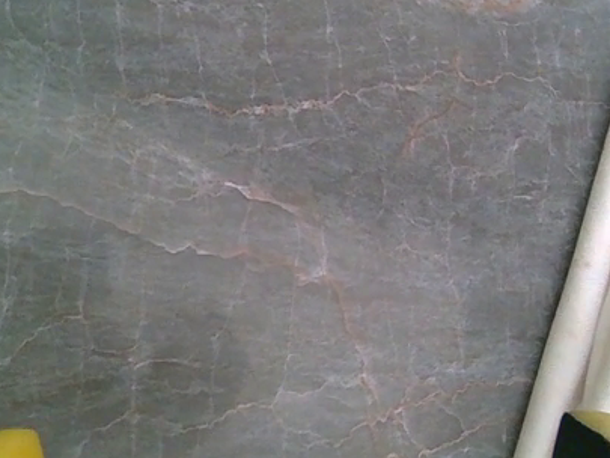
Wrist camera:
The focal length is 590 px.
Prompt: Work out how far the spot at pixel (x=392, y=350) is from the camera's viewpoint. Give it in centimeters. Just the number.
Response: 19.4

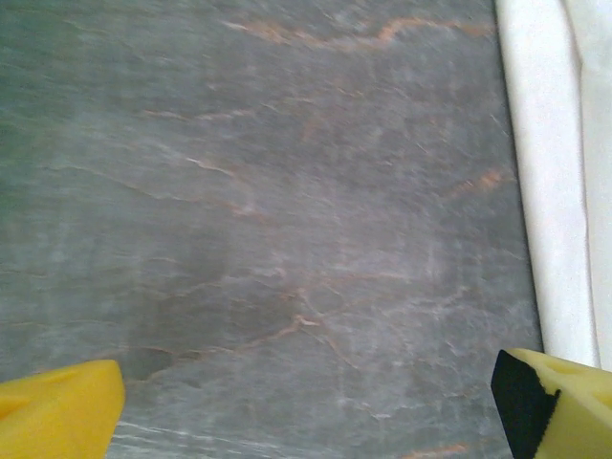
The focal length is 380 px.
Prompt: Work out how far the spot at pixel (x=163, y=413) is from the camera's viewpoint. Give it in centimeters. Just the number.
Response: 18.8

